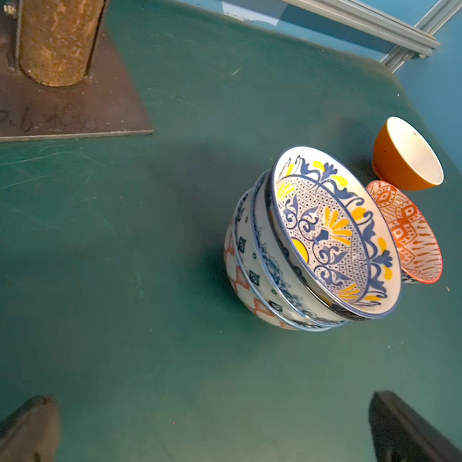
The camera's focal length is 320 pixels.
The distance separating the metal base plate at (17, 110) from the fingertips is 0.24 m.
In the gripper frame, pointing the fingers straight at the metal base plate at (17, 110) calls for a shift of 0.15 m left and 0.04 m up.
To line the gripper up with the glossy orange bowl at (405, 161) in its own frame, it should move 0.25 m right and 0.05 m down.
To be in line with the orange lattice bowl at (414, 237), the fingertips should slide 0.23 m right.
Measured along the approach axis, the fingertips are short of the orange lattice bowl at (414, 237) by 0.25 m.
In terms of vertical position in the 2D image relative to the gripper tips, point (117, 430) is further down.
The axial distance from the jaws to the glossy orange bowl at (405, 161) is 0.34 m.
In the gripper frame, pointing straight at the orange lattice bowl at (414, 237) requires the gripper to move down.
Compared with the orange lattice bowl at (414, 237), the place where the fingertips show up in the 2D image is lower.
